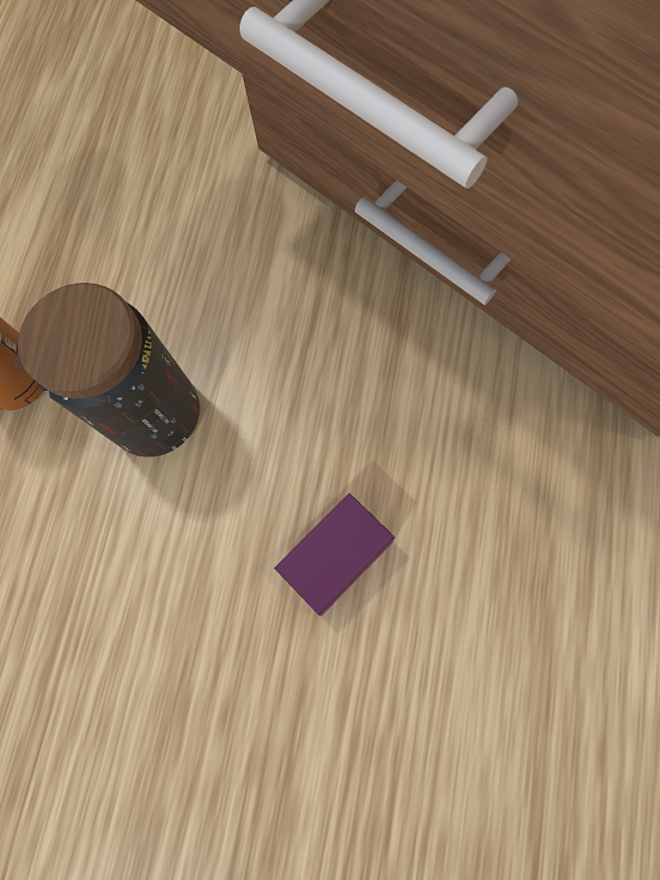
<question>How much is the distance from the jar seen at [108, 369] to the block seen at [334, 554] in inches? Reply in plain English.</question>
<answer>That's roughly 6.8 in.</answer>
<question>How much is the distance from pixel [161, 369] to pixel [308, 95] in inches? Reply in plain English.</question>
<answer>That's roughly 6.4 in.</answer>
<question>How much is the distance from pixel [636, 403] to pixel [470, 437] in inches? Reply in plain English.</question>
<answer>That's roughly 4.2 in.</answer>
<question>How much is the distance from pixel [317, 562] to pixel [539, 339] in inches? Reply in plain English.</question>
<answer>That's roughly 8.3 in.</answer>
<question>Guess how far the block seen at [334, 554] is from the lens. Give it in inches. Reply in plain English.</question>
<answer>Looks like 15.0 in.</answer>
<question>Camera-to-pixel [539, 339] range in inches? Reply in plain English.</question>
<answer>Estimated at 16.5 in.</answer>
